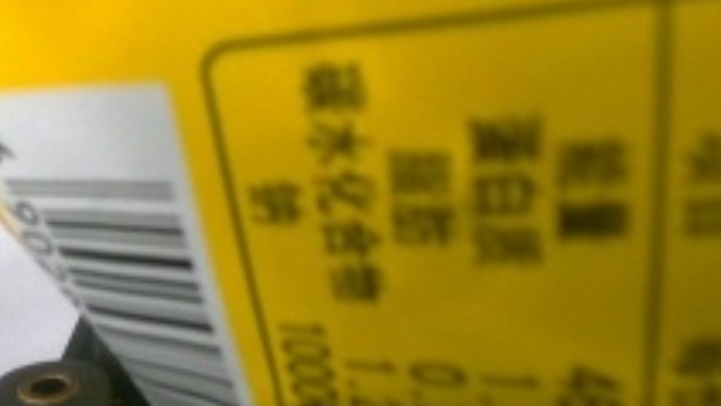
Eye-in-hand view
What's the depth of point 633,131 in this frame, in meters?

0.044 m

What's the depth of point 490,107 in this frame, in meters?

0.044 m

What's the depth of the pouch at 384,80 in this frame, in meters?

0.044 m

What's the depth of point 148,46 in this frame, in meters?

0.045 m

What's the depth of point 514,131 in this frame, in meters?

0.045 m

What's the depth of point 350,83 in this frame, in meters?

0.045 m

